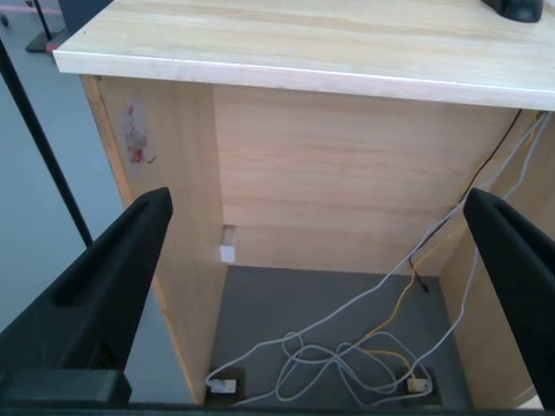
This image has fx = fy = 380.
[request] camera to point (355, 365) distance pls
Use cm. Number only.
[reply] 115
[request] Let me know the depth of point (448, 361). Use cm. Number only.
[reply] 117
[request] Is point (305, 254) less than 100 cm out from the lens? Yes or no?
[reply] no
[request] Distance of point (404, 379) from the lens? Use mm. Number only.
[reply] 1124
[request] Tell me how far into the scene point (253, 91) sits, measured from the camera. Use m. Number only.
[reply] 0.90
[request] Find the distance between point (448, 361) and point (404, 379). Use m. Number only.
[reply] 0.16
